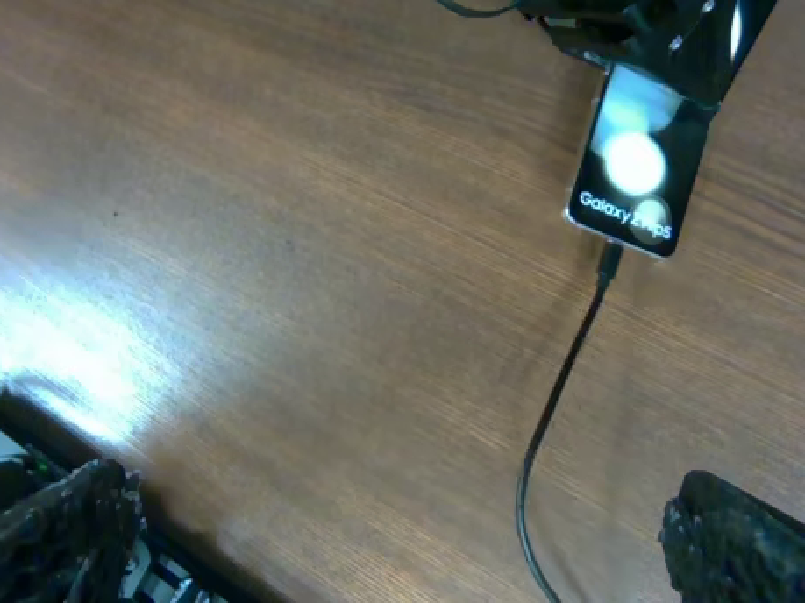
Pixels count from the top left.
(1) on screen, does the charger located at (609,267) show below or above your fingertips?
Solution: above
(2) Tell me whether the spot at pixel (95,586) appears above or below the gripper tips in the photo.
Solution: below
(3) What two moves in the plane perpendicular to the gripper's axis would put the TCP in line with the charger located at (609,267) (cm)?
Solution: right by 11.4 centimeters / down by 5.5 centimeters
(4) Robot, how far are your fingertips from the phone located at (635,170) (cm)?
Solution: 27.8 centimeters
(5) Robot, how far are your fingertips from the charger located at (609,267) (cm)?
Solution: 26.4 centimeters
